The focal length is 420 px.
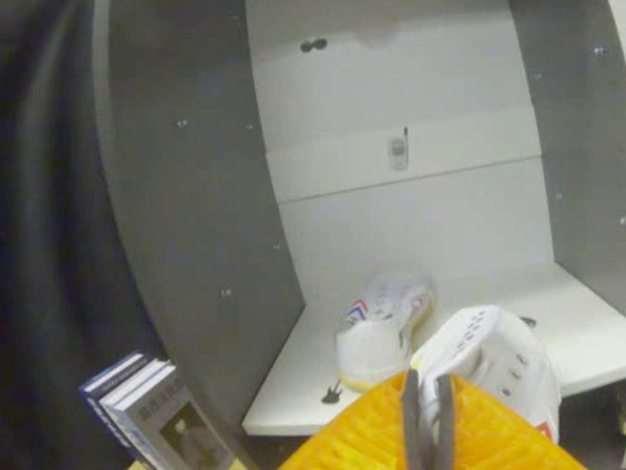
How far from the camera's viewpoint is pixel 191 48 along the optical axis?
347 mm

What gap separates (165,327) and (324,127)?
34.3 cm

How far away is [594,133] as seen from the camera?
289 mm

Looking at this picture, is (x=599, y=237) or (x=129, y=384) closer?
(x=599, y=237)

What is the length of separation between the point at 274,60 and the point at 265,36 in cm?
4.3

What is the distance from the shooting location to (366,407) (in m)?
0.119

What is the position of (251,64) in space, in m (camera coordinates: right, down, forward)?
(-0.092, -0.246, 0.503)

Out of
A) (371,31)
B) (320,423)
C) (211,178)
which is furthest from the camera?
(371,31)

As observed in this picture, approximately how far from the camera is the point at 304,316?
0.505 m

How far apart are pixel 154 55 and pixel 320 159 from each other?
0.273 metres

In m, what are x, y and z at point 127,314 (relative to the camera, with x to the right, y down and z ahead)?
(-0.436, 0.206, 0.883)

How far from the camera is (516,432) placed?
93 mm

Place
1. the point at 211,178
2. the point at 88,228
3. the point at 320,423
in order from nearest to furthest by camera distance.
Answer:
the point at 320,423 → the point at 211,178 → the point at 88,228

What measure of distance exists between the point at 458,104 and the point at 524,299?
27.8cm

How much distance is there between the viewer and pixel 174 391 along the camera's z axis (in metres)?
0.573

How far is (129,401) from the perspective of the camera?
49.2cm

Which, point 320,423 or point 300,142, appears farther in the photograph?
point 300,142

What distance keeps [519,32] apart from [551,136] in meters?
0.164

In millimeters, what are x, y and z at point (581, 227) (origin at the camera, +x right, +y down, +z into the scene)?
(275, -6, 370)

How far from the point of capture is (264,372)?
0.377m

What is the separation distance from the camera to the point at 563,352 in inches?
11.18

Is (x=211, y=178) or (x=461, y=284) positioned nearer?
(x=211, y=178)

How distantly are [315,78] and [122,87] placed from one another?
30.1cm
